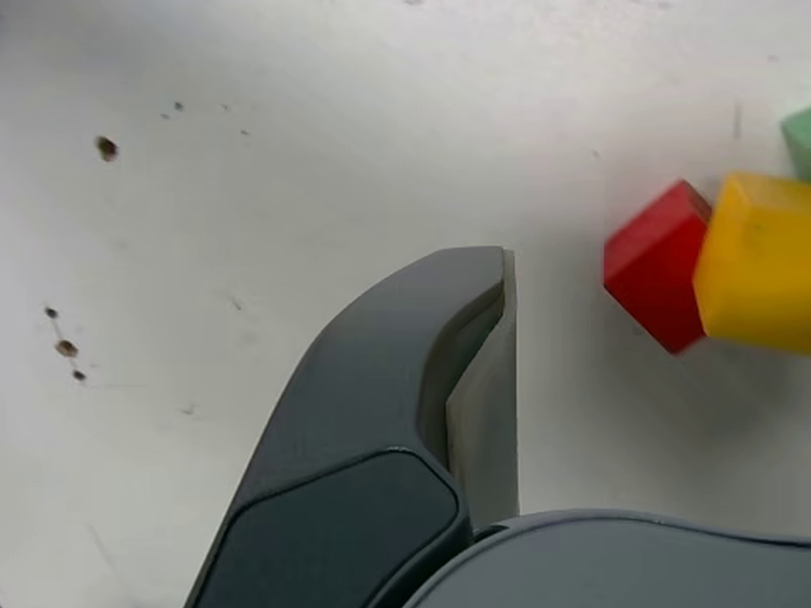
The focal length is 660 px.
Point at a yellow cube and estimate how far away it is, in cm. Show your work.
Pixel: (793, 260)
Endpoints: (775, 348), (810, 185)
Span in the image = sqrt((810 - 775)^2 + (348 - 185)^2) = 167 px
True span: about 5.0 cm
Distance = focal length * true span / span in the image = 660 * 5.0 / 167 = 19.8 cm
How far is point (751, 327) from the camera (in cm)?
19.6
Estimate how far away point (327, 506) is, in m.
0.071
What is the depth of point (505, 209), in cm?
26.1
